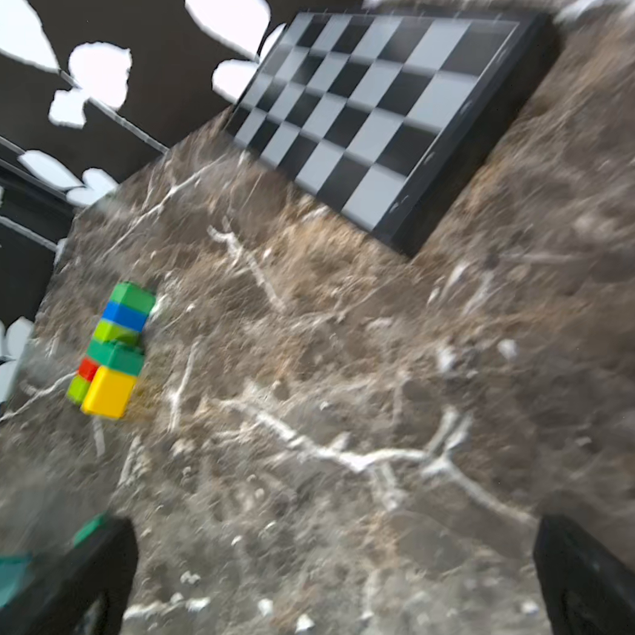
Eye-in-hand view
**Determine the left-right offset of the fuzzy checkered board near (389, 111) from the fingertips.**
I'd say 37 millimeters to the right.

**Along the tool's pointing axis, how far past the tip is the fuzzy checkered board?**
I'd say 226 millimeters.

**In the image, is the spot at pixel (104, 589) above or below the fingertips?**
In the image, the spot at pixel (104, 589) is below the fingertips.

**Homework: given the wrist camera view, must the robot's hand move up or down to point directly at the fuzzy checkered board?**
Up, in the image.

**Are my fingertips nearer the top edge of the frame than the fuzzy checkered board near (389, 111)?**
No.

